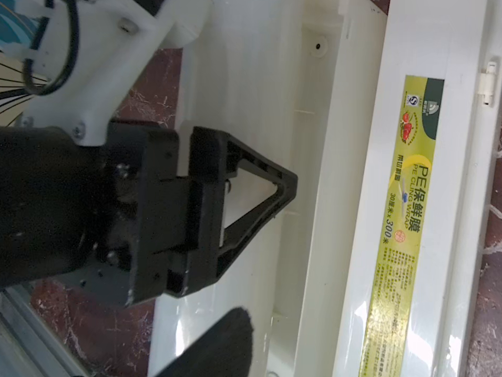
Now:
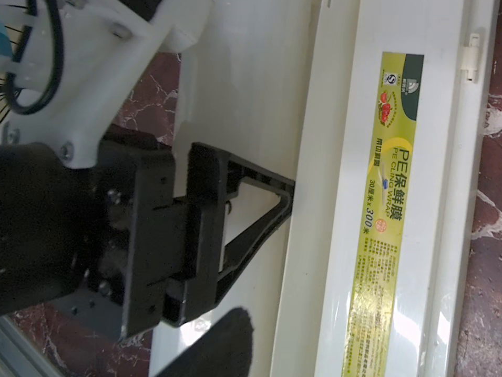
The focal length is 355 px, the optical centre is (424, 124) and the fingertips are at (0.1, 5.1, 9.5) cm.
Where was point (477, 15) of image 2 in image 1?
[493, 44]
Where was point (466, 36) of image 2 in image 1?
[484, 63]
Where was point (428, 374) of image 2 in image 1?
out of view
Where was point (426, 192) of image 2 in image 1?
[443, 206]
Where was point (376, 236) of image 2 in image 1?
[395, 246]
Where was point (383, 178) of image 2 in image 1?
[403, 192]
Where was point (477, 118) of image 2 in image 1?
[492, 139]
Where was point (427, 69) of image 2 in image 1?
[446, 93]
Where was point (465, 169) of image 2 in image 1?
[480, 186]
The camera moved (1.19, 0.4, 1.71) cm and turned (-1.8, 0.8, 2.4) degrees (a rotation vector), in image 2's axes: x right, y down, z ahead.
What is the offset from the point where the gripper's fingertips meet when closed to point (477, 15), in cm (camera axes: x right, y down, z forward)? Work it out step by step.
Same point in image 1: (493, 44)
Lens distortion: small, but non-square pixels can throw off triangulation
Depth ≈ 22.1 cm
Right of the camera ≈ 3.3 cm
Down from the camera ≈ -6.3 cm
Offset = (right, down, depth) − fingertips = (3.3, -6.3, 22.1) − (0.1, 5.1, 9.5) = (3.2, -11.4, 12.6) cm
Between the fingers? no
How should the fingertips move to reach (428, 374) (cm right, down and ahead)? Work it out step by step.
Same point in image 1: out of view, so can't triangulate
Depth ≈ 22.7 cm
Right of the camera ≈ 0.3 cm
Down from the camera ≈ 14.9 cm
Offset = (right, down, depth) − fingertips = (0.3, 14.9, 22.7) − (0.1, 5.1, 9.5) = (0.2, 9.8, 13.2) cm
Between the fingers? no
